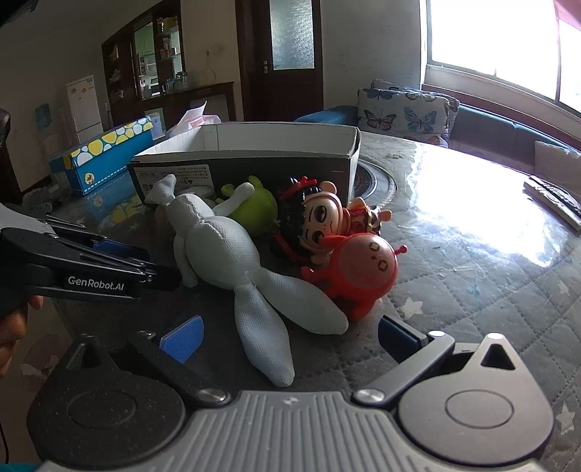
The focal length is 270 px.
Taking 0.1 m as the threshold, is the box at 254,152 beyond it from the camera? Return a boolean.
True
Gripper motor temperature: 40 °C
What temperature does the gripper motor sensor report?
The gripper motor temperature is 40 °C.
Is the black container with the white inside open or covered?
It is open at the top.
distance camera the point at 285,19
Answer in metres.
1.893 m
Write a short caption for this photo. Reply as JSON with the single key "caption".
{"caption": "A gripper over a dark quilted table with a cluster of grey, green and red objects"}
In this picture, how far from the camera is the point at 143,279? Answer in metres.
0.135 m
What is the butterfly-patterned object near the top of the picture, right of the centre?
A cushion
